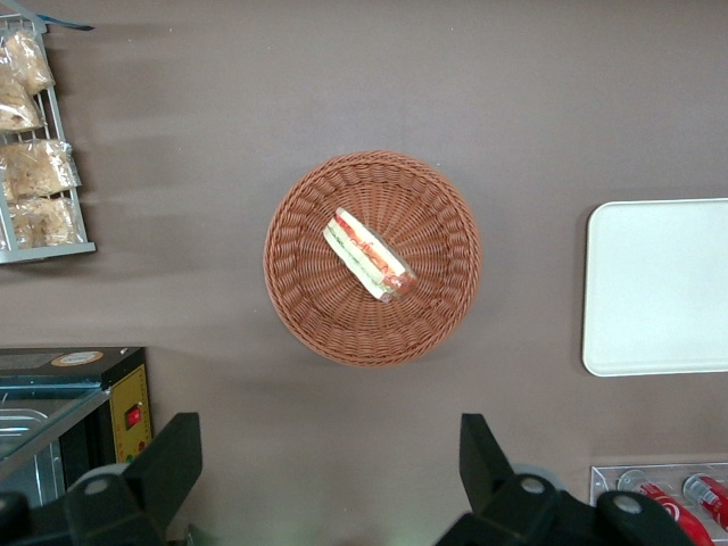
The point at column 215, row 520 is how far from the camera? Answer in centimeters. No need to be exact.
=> roughly 69 centimeters
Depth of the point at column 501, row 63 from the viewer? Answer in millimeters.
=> roughly 596 millimeters
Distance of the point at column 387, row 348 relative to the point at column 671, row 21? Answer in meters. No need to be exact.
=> roughly 0.59 meters
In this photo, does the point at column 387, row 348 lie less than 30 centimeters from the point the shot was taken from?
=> no
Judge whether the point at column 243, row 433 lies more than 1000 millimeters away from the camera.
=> no
